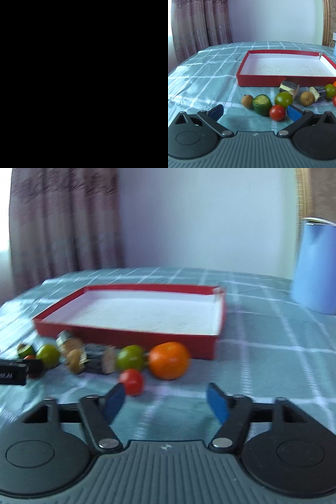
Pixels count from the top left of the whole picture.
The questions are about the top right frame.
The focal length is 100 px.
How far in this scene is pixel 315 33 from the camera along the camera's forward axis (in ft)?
2.759

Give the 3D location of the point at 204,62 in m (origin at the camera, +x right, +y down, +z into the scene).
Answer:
(-0.227, -0.103, 0.408)

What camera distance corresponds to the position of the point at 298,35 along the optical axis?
96.0cm

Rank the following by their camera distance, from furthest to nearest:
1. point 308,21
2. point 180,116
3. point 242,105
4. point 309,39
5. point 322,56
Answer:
point 309,39 > point 308,21 > point 322,56 > point 242,105 > point 180,116

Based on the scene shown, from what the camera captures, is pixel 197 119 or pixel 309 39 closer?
pixel 197 119

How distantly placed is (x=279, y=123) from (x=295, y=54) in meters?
0.303

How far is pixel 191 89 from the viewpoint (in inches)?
9.56

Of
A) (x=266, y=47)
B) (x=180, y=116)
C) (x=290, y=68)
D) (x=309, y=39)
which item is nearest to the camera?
(x=180, y=116)

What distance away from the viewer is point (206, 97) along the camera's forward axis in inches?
8.39

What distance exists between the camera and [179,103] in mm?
196

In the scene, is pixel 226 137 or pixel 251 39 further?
pixel 251 39

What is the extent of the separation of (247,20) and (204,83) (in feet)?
3.837

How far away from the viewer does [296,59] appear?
1.127ft

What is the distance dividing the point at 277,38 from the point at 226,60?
0.947 meters

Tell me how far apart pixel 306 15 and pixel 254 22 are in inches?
26.06

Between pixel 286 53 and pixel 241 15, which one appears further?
pixel 241 15

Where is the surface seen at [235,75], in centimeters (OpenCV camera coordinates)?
(-4.9, -2.6, 28.6)

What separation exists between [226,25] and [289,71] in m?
1.284

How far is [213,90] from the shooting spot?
0.766 feet

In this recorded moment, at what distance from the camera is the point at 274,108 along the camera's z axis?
146 millimetres

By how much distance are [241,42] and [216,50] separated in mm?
203

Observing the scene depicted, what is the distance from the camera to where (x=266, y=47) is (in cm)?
50.5

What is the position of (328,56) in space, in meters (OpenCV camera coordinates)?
(0.408, -0.145, 0.384)
